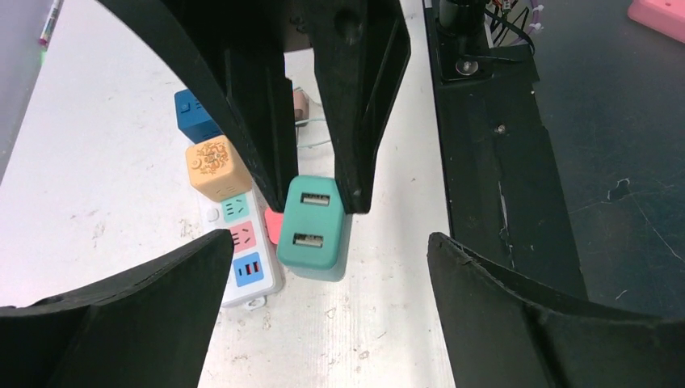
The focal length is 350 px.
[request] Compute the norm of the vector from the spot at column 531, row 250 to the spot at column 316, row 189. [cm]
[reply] About 34.4 cm.
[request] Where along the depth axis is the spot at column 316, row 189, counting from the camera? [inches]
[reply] Depth: 5.9 in.
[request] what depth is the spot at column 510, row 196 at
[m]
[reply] The spot at column 510, row 196 sits about 0.421 m away.
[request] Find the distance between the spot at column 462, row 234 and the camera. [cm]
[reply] Close to 41.8 cm.
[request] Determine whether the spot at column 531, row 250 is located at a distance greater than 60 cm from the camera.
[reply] No.
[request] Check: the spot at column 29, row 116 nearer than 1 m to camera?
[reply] Yes.
